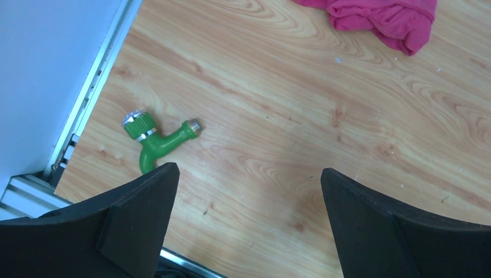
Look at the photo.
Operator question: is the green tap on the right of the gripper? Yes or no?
no

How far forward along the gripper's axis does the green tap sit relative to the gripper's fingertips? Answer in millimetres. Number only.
140

